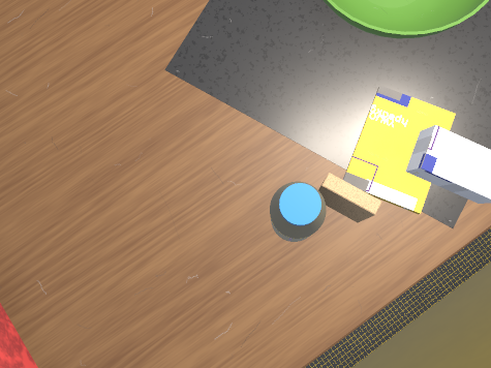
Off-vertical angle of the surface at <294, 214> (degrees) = 90 deg
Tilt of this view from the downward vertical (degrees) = 9 deg
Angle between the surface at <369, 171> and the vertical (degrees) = 90 deg
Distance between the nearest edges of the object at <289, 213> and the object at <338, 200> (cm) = 0.5 centimeters
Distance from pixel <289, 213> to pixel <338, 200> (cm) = 8.4 centimeters
